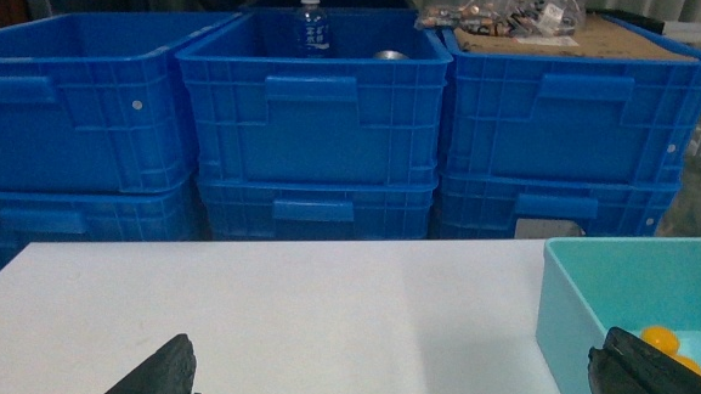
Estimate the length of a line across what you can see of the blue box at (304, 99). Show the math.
Real size ≈ 29.0 cm
Endpoints: (192, 99), (440, 99)
Apparent size = 440 - 192 = 248 px
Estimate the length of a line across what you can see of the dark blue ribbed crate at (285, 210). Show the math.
Real size ≈ 29.2 cm
Endpoints: (208, 210), (427, 212)
Apparent size = √((427 - 208)² + (212 - 210)²) = 219 px
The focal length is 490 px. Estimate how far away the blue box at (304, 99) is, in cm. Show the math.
Depth = focal length · real size / apparent size = 490 · 29.0 / 248 = 57.3 cm
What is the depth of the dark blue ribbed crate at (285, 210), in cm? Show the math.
Depth = focal length · real size / apparent size = 490 · 29.2 / 219 = 65.3 cm
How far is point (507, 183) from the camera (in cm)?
65.2
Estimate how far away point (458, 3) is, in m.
0.755
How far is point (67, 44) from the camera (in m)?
0.814
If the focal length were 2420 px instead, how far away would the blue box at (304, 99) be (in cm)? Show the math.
Depth = focal length · real size / apparent size = 2420 · 29.0 / 248 = 283.0 cm
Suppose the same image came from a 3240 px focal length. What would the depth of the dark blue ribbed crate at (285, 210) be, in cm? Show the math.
Depth = focal length · real size / apparent size = 3240 · 29.2 / 219 = 432.0 cm
